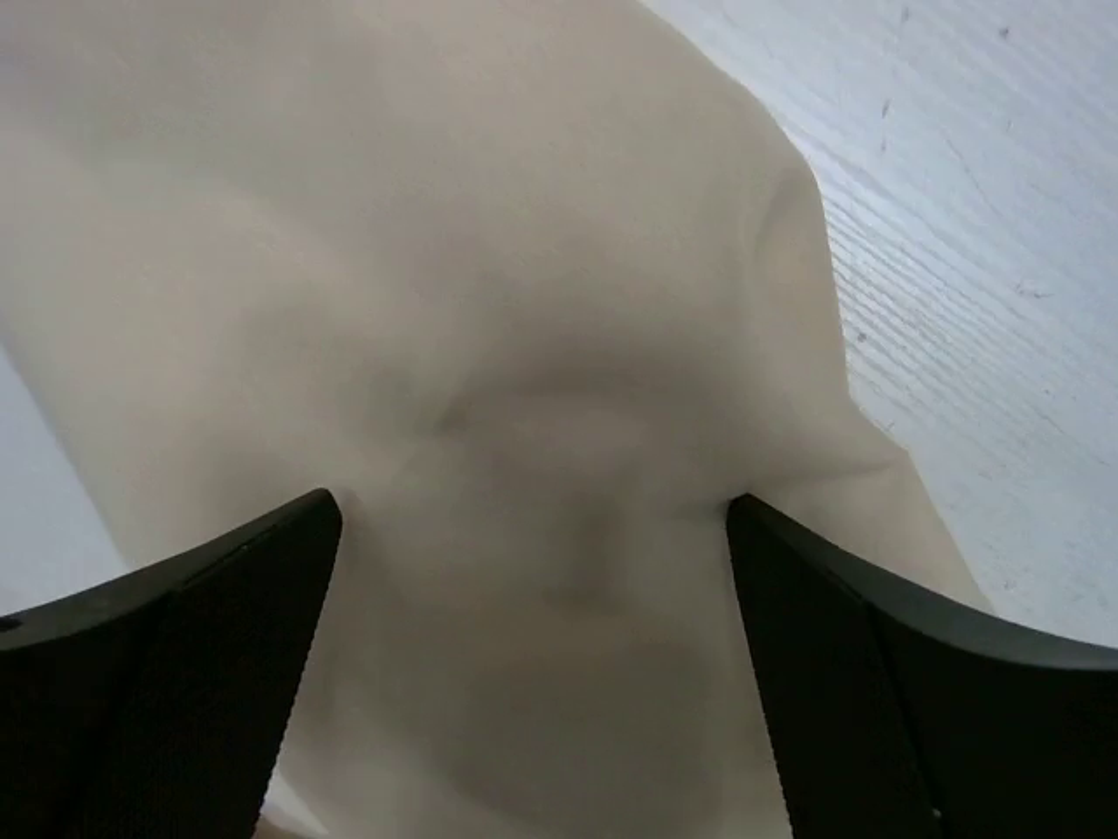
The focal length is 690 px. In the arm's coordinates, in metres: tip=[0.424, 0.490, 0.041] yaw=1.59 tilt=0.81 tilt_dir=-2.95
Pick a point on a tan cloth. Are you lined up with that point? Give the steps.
Tan cloth: pixel (524, 350)
Spot straight below the gripper: (532, 504)
Offset right in the picture ≈ -0.001 m
Offset up in the picture ≈ 0.034 m
Picture right, in the arm's axes = (cos(yaw), sin(yaw)) = (cos(1.59), sin(1.59)) = (-0.019, 1.000)
Picture up, in the arm's axes = (-sin(yaw), cos(yaw)) = (-1.000, -0.019)
Move = offset right · picture right + offset up · picture up = -0.001 · (-0.019, 1.000) + 0.034 · (-1.000, -0.019) = (-0.034, -0.002) m
New position = tip + move = (0.424, 0.490) + (-0.034, -0.002) = (0.390, 0.488) m
Distance to move = √((-0.034)² + (-0.002)²) = 0.034 m
Lined up (within 0.02 m)? 0.034 ≥ 0.02, so no
